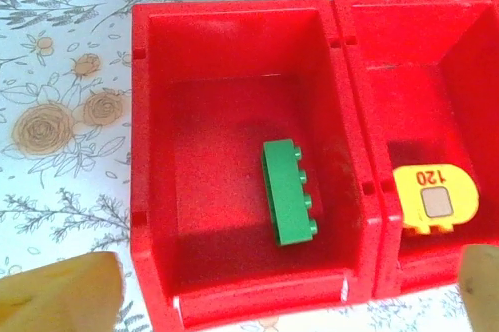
Prompt: Identify whether the smooth yellow lego at (437, 194) is left or right of the gripper in the image.
Response: right

Prompt: Is my end effector aligned on the green lego at (295, 227) inside 30 mm?
Response: no

Prompt: Left/right offset of the red tray at (449, 92) with respect to the end effector (mm)? Roughly is fine.
Response: right: 133 mm

Prompt: Along the gripper's forward direction, how far do the fingertips have left to the smooth yellow lego at (437, 194) (mm)? Roughly is fine.
Response: 135 mm

Prompt: In gripper-forward terms, how far away is the red tray at (449, 92) from the tips (mm)? Roughly is fine.
Response: 225 mm

Prompt: Along the approach vector, what's the offset from the TCP to the green lego at (295, 227) (mm)? Roughly is fine.
Response: 112 mm

